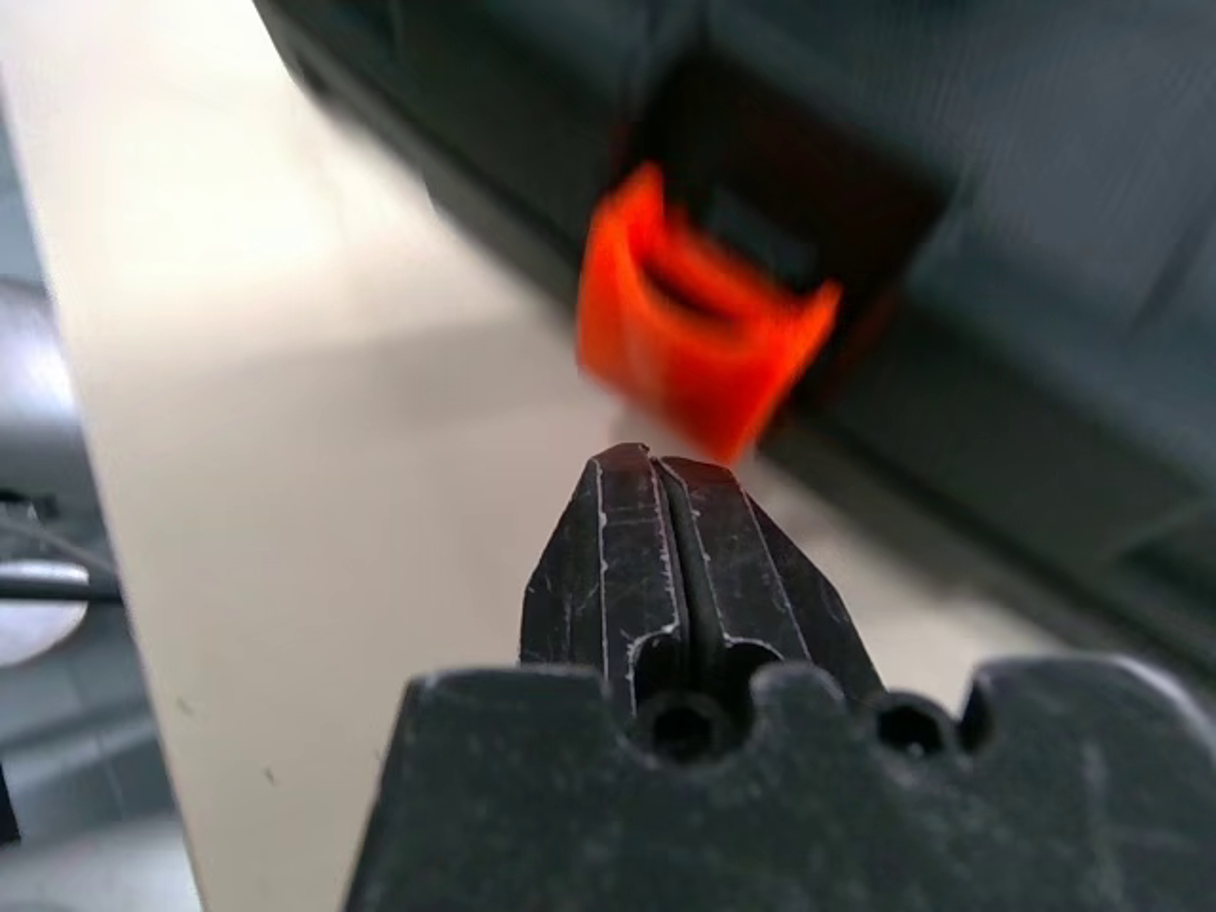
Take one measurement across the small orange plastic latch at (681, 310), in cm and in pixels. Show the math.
Real span ≈ 3.1 cm
Endpoints: (587, 249), (793, 383)
Span in the image = √((793 - 587)² + (383 - 249)²) = 246 px
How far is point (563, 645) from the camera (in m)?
0.066
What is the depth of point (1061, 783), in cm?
5.1
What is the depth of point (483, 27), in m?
0.088
